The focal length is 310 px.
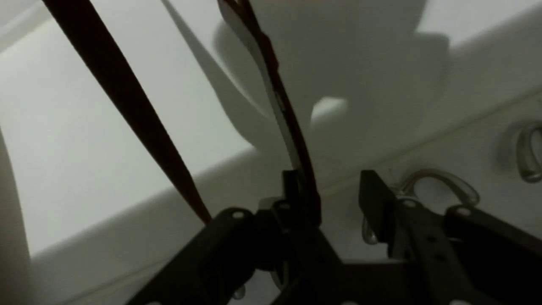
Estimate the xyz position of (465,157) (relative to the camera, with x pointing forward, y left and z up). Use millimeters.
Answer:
(195, -121, -2)

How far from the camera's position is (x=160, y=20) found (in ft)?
0.774

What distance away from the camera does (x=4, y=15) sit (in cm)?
23.8

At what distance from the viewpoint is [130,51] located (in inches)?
9.59

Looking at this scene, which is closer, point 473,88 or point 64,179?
point 473,88

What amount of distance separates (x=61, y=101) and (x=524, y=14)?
34.4 cm

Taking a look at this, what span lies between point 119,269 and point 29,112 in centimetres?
15.3

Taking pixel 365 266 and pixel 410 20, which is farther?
pixel 410 20

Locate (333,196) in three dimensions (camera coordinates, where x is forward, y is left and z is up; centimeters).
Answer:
(21.3, -4.1, -2.9)

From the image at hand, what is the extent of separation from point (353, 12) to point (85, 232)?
0.277m

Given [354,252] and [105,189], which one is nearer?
[354,252]

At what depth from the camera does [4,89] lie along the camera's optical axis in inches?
10.34

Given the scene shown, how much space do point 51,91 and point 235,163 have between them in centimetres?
16.7

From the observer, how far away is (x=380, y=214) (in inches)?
5.18

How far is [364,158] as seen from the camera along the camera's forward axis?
0.223 meters

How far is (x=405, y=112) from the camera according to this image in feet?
0.708

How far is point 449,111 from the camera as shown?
0.211 meters
